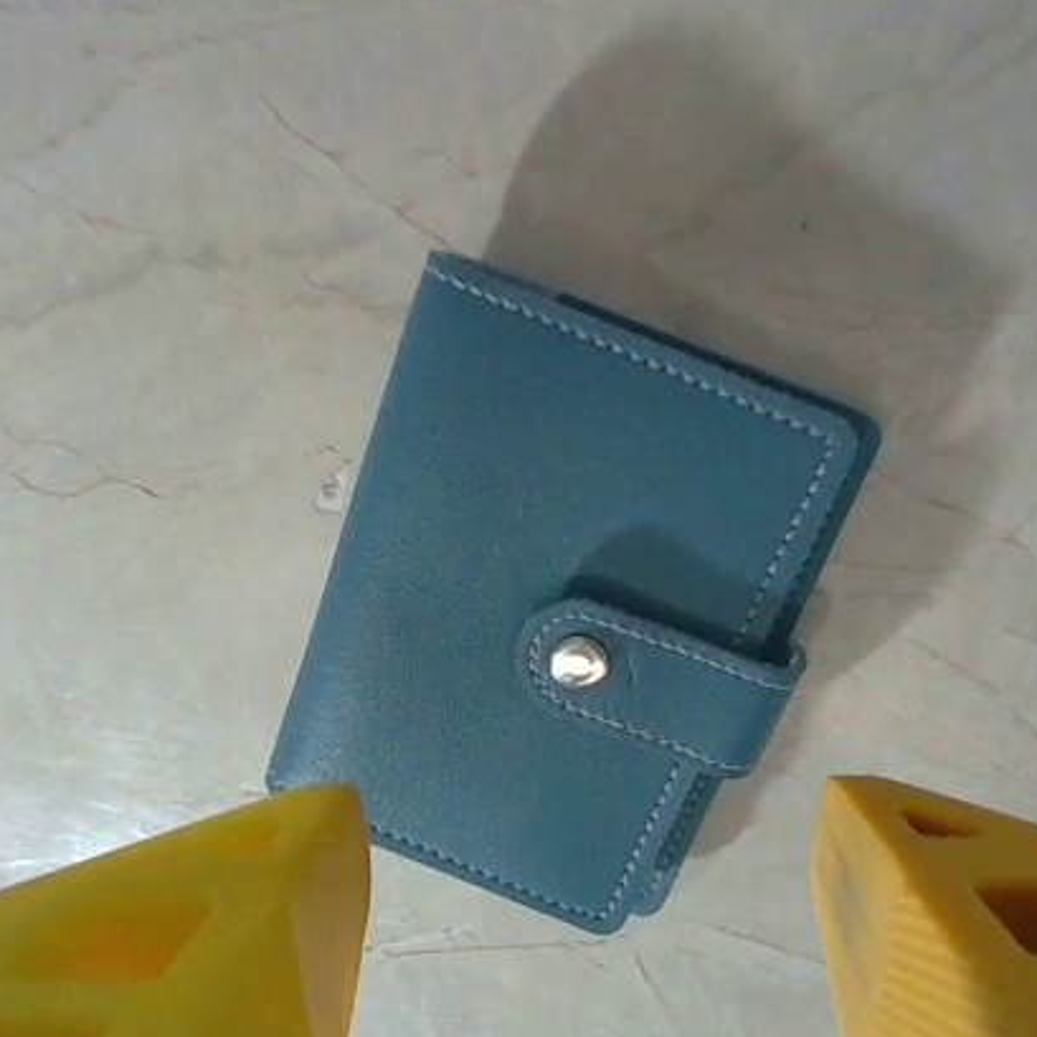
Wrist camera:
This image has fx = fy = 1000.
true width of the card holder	8.0 cm
